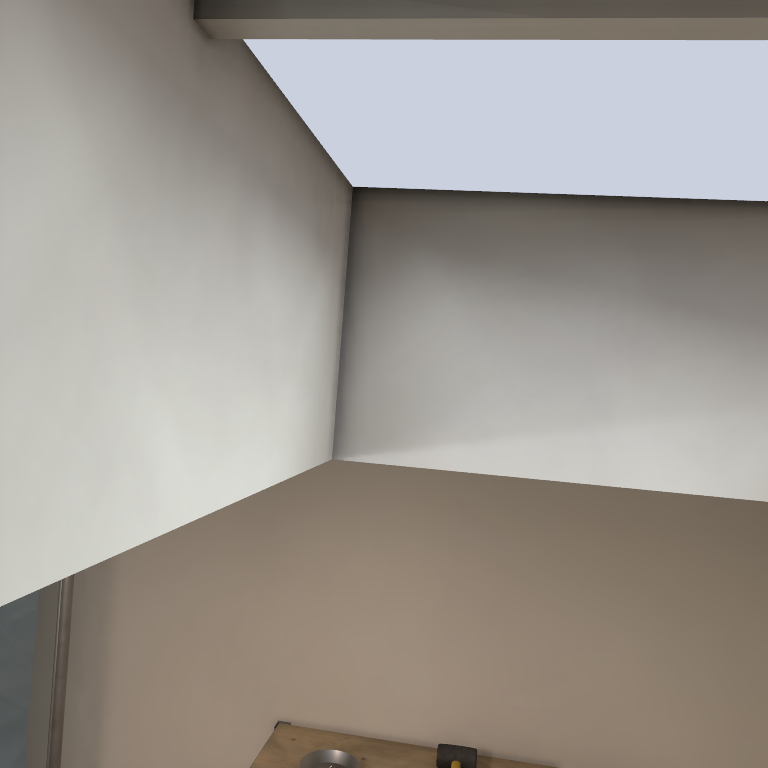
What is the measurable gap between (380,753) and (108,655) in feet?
2.738

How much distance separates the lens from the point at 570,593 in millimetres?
1877

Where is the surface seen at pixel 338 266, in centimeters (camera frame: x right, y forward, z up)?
(-6.3, 100.2, 16.4)

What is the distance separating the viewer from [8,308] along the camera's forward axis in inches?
13.57

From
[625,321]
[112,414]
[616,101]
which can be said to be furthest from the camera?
[625,321]

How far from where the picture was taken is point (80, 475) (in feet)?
1.365

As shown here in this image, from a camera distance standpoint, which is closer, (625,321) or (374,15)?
(374,15)

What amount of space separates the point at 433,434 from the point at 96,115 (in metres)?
0.706

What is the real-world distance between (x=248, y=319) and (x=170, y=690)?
68.50 inches

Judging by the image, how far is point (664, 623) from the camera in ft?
6.034

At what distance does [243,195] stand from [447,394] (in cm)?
48.6

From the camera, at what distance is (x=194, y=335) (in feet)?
1.818

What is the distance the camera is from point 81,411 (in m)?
0.412

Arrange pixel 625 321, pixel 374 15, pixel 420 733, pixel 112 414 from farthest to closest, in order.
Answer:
pixel 420 733, pixel 625 321, pixel 374 15, pixel 112 414

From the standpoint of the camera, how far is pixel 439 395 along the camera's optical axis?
3.383ft

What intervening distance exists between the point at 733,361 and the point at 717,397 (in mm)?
53

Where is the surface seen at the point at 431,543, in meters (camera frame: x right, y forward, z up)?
(0.128, 1.935, -0.429)

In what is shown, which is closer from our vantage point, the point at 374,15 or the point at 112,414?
the point at 112,414

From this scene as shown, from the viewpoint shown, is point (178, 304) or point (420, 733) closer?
point (178, 304)

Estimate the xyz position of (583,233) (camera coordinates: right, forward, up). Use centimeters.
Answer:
(27.7, 99.9, 20.9)

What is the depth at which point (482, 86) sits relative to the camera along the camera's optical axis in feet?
2.168

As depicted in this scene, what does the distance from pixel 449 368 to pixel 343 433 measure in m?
0.181

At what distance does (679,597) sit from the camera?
72.18 inches
